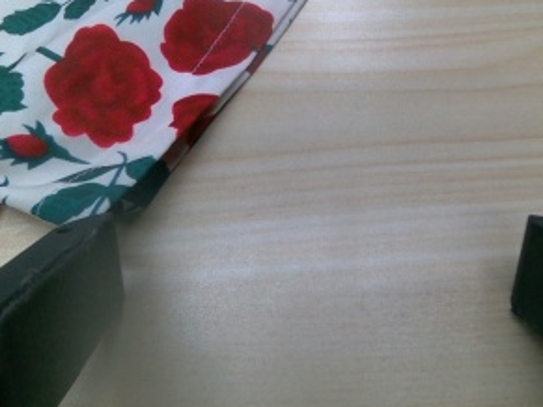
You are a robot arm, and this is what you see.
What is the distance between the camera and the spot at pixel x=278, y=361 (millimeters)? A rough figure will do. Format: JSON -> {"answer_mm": 91}
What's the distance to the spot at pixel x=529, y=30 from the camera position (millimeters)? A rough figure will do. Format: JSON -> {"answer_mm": 138}
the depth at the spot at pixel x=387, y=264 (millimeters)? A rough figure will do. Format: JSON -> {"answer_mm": 101}
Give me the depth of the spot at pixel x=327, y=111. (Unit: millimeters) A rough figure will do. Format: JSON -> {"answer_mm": 123}
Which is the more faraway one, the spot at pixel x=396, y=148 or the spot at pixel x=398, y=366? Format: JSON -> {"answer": "spot at pixel x=396, y=148"}
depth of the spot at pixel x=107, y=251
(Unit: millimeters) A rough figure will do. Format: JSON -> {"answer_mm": 78}
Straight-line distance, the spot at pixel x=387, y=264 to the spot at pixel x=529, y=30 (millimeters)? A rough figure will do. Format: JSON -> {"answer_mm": 103}
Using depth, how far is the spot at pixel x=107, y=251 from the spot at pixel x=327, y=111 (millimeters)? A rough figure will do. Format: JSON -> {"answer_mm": 76}
